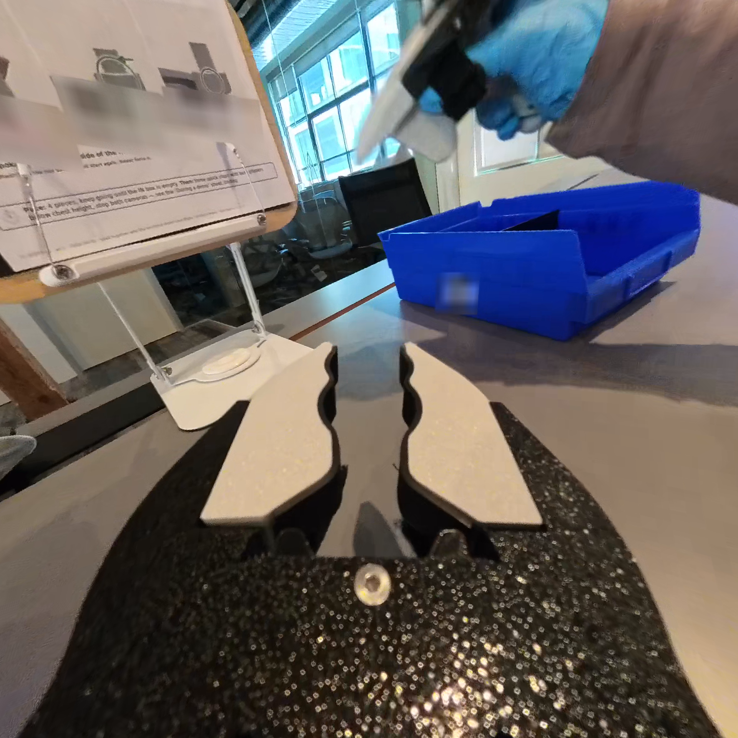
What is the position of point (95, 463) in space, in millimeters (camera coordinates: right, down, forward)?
(-255, 88, 289)

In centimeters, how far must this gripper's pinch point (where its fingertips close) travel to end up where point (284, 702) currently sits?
11.7

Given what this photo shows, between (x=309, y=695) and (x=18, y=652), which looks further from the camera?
(x=18, y=652)

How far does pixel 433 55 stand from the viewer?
0.179 metres

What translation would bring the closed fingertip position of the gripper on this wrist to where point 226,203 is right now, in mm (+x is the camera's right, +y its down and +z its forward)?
(-160, -176, 203)

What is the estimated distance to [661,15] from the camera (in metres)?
0.158

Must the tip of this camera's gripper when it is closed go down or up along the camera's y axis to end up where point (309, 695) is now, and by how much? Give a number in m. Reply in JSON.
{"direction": "down", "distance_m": 0.050}

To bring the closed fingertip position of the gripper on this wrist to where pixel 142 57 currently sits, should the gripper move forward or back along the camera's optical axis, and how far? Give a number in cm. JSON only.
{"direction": "forward", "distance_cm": 13.9}

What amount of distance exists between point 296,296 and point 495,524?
3.597 m

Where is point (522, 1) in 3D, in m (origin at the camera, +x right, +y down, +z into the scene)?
(0.091, -0.218, 0.184)

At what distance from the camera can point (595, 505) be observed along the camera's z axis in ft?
0.216

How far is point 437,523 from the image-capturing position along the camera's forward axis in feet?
0.228

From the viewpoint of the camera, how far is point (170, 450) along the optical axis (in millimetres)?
282

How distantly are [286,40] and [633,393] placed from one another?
5.625m

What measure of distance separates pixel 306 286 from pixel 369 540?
3.825 meters

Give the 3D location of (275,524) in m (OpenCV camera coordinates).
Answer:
(-0.019, 0.032, 0.063)

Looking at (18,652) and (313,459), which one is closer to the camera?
(313,459)

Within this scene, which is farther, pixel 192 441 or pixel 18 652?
pixel 192 441

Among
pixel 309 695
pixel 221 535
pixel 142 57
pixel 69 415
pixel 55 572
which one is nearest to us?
pixel 309 695

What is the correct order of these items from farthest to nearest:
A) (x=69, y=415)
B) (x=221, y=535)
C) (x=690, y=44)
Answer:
(x=69, y=415)
(x=690, y=44)
(x=221, y=535)

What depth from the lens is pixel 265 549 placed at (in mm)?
65

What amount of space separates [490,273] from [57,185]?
0.394 m

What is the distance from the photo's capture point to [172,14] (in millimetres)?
293

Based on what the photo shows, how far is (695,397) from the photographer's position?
207 millimetres

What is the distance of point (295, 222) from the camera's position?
3470 mm

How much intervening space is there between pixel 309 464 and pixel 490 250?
0.300 metres

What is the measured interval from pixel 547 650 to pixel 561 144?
28.3cm
